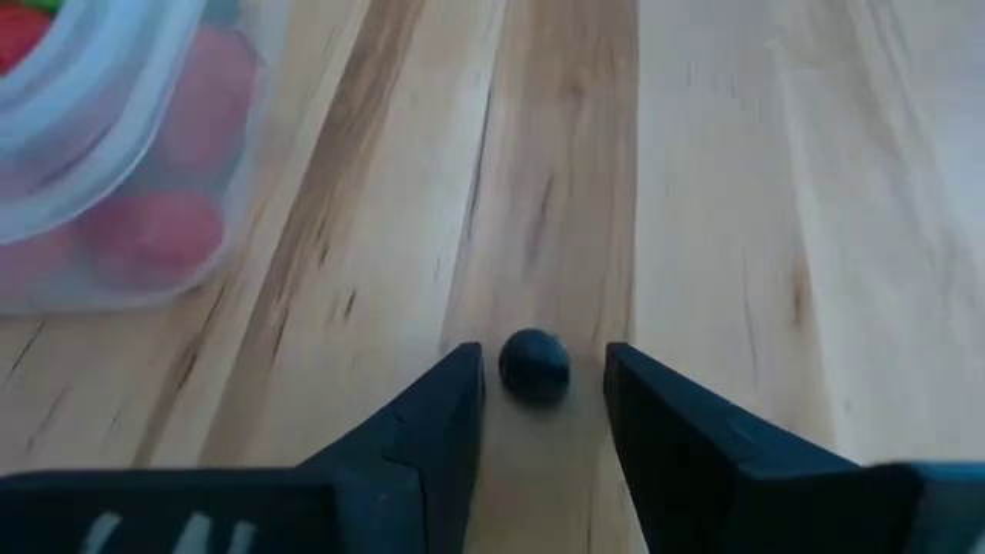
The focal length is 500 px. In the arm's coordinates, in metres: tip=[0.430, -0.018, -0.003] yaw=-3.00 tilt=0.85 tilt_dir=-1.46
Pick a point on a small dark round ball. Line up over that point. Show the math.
Small dark round ball: at (534, 363)
Spot straight below the gripper: (549, 365)
Error right in the image ≈ -0.004 m
Error up in the image ≈ 0.000 m
Image right, in the arm's axes = (cos(yaw), sin(yaw)) = (cos(-3.00), sin(-3.00)) = (-0.990, -0.141)
Image up, in the arm's axes = (-sin(yaw), cos(yaw)) = (0.141, -0.990)
Move = error right · image right + error up · image up = -0.004 · (-0.990, -0.141) + 0.000 · (0.141, -0.990) = (0.004, 0.001) m
Goal = tip + move = (0.430, -0.018) + (0.004, 0.001) = (0.434, -0.017) m
Distance to move = √(0.004² + 0.001²) = 0.004 m
Lined up before moving (within 0.02 m)? 0.004 < 0.02, so yes
